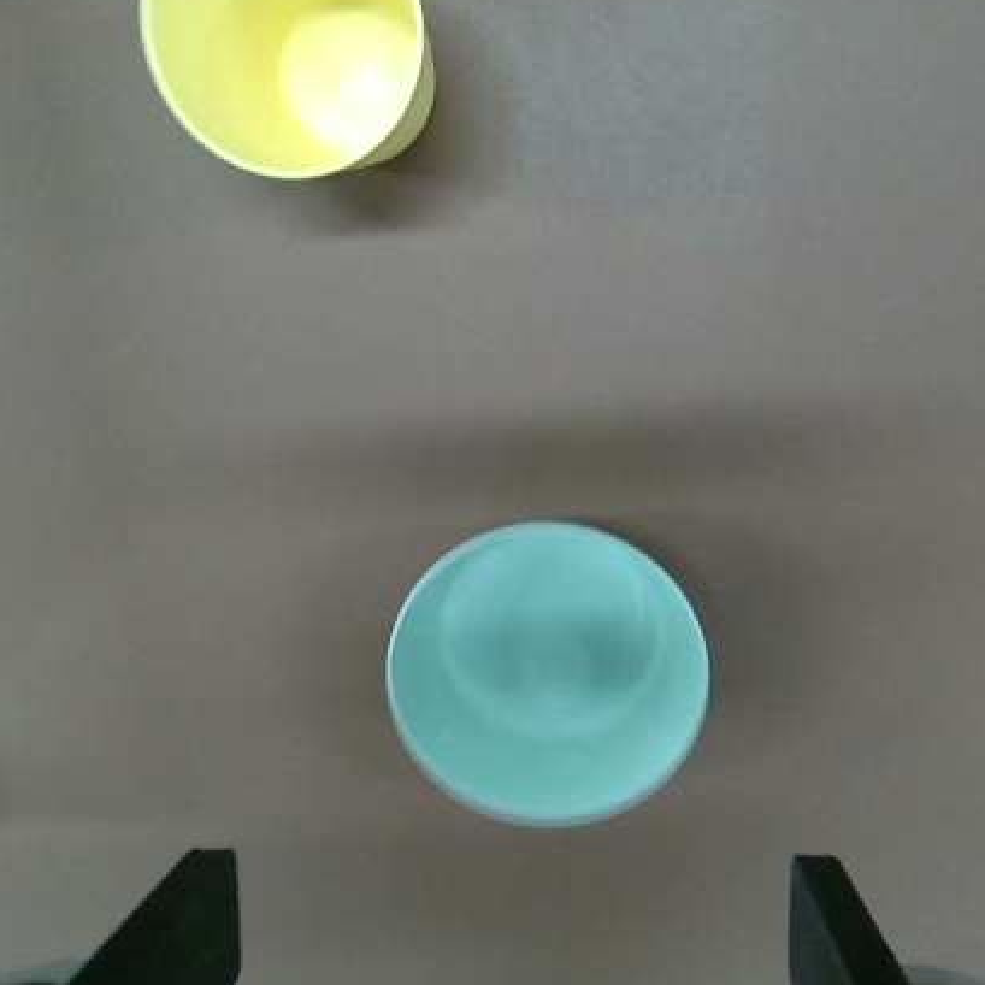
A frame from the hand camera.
Along the tool axis, the cup at pixel 547,649 sits beyond the tool tip by 224 millimeters.
